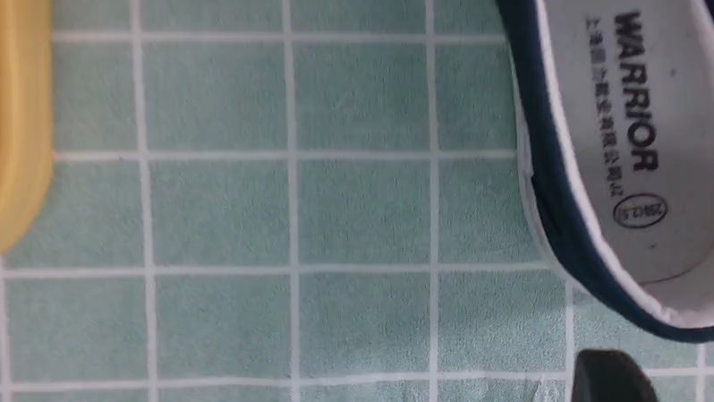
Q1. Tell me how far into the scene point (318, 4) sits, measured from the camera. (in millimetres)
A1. Maybe 265 millimetres.

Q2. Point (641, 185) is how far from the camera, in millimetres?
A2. The depth is 244 millimetres.

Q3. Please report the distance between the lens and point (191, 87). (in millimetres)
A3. 267 millimetres, roughly.

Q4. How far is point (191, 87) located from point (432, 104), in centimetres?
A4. It comes to 7.9 centimetres.

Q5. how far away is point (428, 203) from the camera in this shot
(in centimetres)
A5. The depth is 27.1 centimetres.

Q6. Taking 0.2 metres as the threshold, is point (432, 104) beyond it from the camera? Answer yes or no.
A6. Yes

